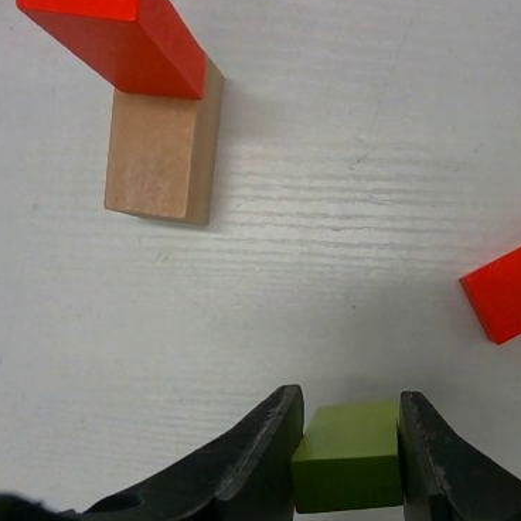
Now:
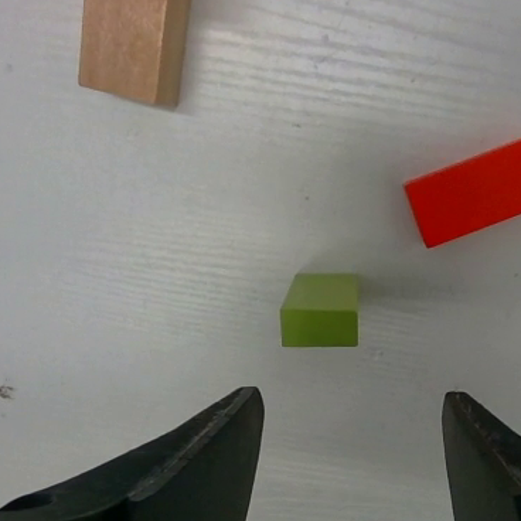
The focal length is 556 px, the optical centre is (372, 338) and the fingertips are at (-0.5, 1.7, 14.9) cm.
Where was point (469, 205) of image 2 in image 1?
out of view
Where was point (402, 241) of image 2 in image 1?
[464, 343]
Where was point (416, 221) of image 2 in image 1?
[479, 318]
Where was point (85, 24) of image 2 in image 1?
[112, 151]
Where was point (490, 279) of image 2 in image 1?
out of view
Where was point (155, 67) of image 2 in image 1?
[184, 180]
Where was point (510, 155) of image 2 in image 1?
out of view
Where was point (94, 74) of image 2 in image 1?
[121, 195]
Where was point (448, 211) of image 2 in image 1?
[514, 301]
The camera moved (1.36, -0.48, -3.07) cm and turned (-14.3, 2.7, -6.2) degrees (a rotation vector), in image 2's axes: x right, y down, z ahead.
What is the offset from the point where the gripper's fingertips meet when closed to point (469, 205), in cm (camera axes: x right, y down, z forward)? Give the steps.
Match in image 1: out of view, so can't triangulate
Depth by eye: about 20.1 cm
Right of the camera = (x - centre x) * depth / focal length = (469 - 372) * 20.1 / 556 = 3.5 cm
Down from the camera = (y - centre y) * depth / focal length = (205 - 338) * 20.1 / 556 = -4.8 cm
From the fingertips = (right, down, depth) - fingertips = (3.5, -4.8, 20.1) - (-0.5, 1.7, 14.9) = (4.0, -6.5, 5.2) cm
Would closing now pinch that exact spot? no
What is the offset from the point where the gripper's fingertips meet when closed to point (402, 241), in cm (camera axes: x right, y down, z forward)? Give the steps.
Match in image 1: (464, 343)
Lens distortion: small
With the camera's turn undone = (464, 343) rotated by (14.3, -2.7, 6.2) degrees = (446, 211)
Shift in x = 446 - 402 = 44 px
Pixels from centre = 446 - 372 = 74 px
Depth = (focal length * move right - pixels from centre * move ahead) / shift = (556 * 1.36 - 74 * (-3.07)) / 44 = (756.16 - (-227.18)) / 44 = 983.34 / 44 = 22.3 cm
Right of the camera = (x - centre x) * depth / focal length = (402 - 372) * 22.3 / 556 = 1.2 cm
Down from the camera = (y - centre y) * depth / focal length = (241 - 338) * 22.3 / 556 = -3.9 cm
From the fingertips = (right, down, depth) - fingertips = (1.2, -3.9, 22.3) - (-0.5, 1.7, 14.9) = (1.7, -5.6, 7.4) cm
Would closing now pinch that exact spot? no
